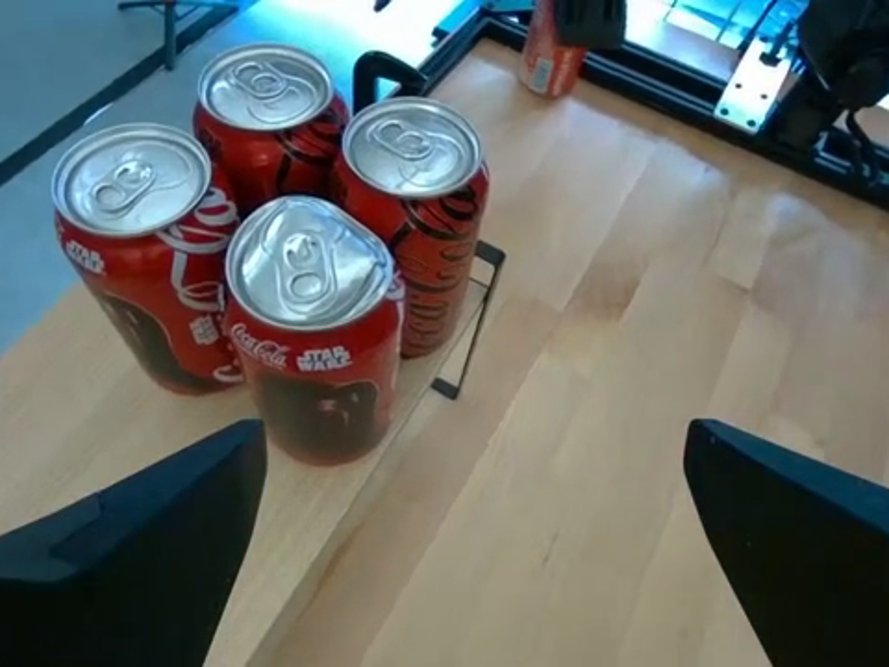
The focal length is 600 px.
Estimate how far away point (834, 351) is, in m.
0.527
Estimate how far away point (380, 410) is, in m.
0.252
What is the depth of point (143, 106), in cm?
182.1
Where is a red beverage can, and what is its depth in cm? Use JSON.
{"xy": [550, 62], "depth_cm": 63.5}
